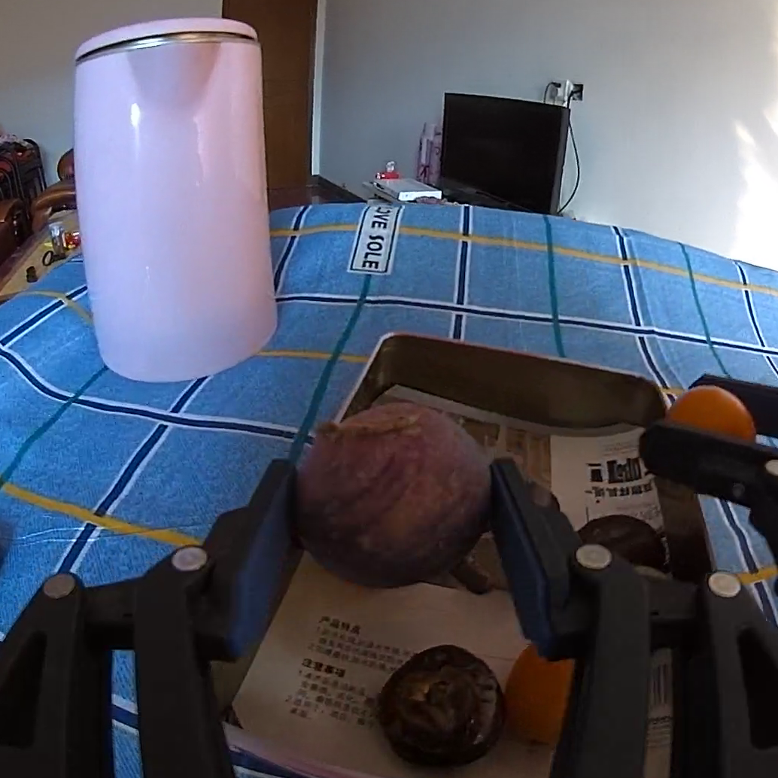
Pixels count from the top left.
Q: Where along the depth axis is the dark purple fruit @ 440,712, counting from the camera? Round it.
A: About 10cm.
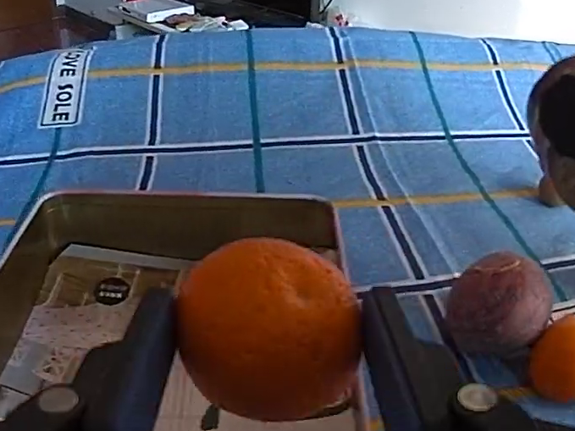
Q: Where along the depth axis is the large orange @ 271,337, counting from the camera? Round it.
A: About 10cm.
